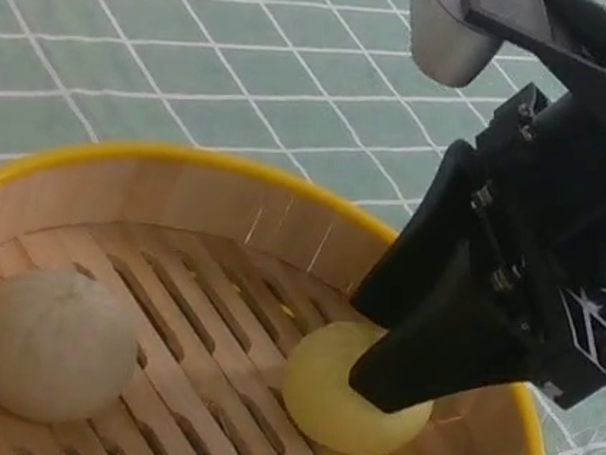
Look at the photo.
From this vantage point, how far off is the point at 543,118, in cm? Around 40.6 cm.
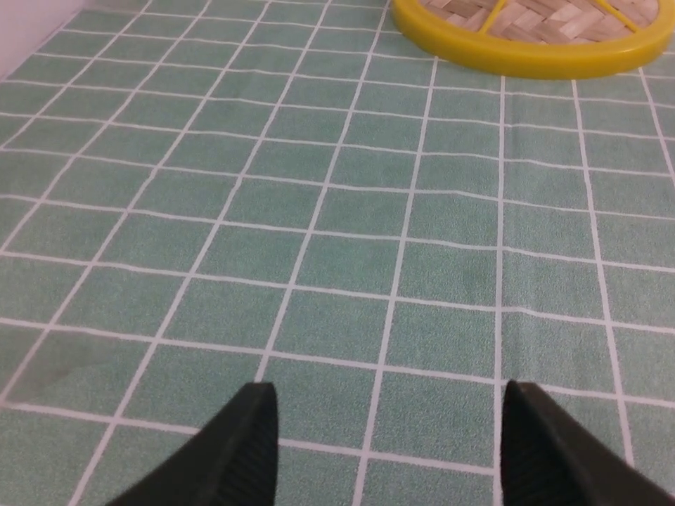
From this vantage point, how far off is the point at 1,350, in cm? Around 26.9 cm.
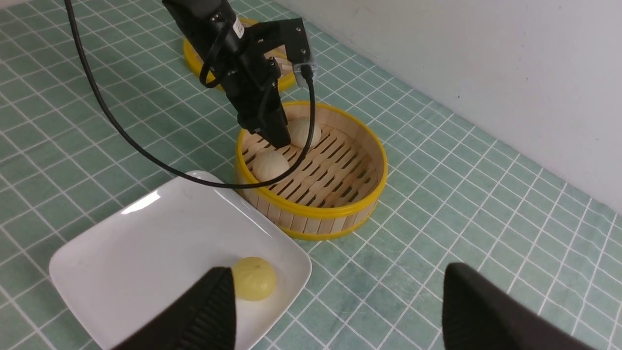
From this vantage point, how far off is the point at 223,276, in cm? Around 10.8 cm.
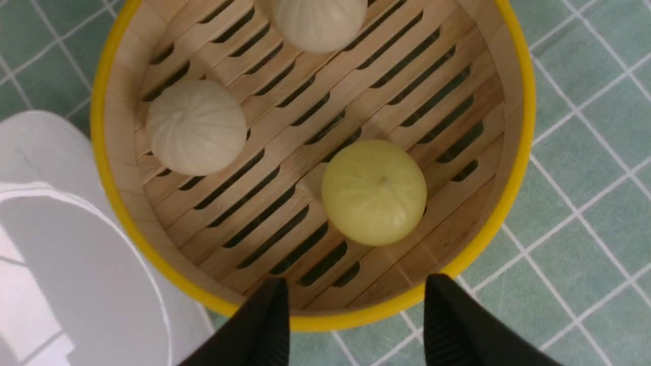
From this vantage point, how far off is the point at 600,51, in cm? Around 30.2 cm.
